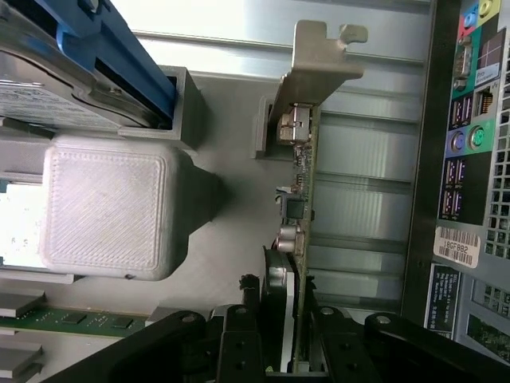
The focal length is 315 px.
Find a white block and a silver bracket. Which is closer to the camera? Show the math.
White block: pixel (108, 204), depth ≈ 6.1 cm
Silver bracket: pixel (318, 72), depth ≈ 8.2 cm
Comparison: 6.1 < 8.2
Answer: white block
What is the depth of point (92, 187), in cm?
6.1
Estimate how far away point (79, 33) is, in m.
0.074
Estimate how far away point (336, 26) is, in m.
0.203
